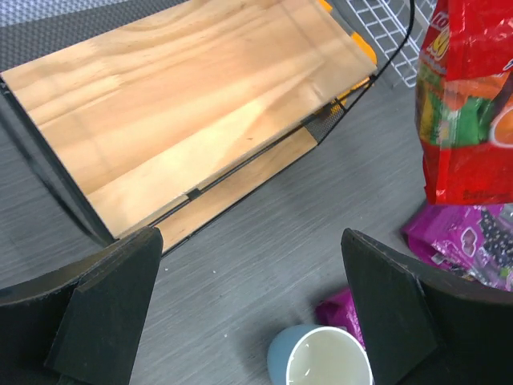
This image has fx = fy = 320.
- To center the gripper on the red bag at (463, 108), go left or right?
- Right.
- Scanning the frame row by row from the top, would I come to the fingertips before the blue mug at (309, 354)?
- Yes.
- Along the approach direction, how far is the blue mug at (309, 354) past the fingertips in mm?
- Roughly 6 mm.
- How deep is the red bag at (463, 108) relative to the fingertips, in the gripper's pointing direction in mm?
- Roughly 83 mm.
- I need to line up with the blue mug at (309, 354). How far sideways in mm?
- Right 63 mm.
